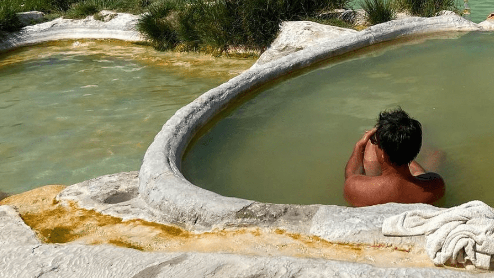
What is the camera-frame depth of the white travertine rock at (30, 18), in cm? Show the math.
Opposite edges: (18, 18), (44, 15)
True size parallel to the image plane ≈ 31.7 cm
Size in the image = √((44 − 18)² + (18 − 15)²) = 26 px
Focal length ≈ 620 px
Distance from the camera = focal length × true size ÷ size in the image = 620 × 31.7 ÷ 26 = 755.9 cm
